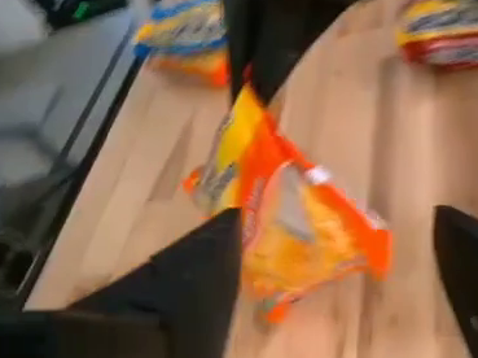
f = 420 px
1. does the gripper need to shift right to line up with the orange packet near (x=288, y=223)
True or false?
false
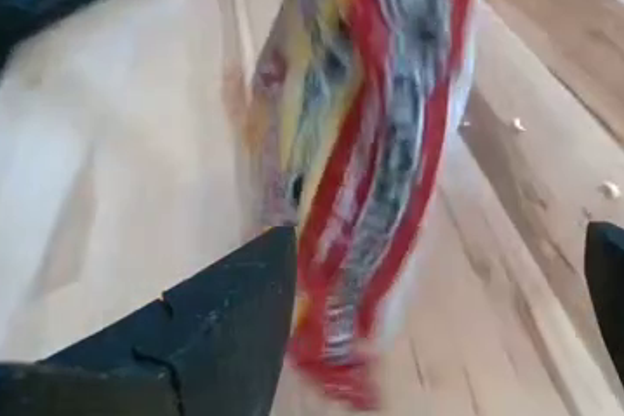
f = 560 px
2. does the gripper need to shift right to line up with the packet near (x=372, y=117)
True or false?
false
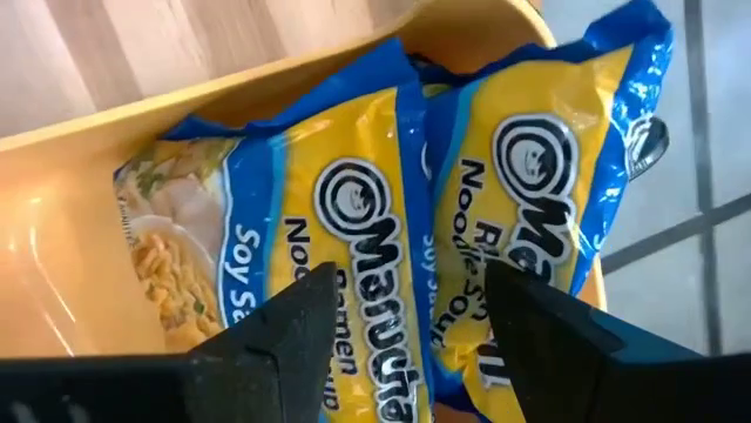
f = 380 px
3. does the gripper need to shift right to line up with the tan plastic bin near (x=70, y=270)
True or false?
false
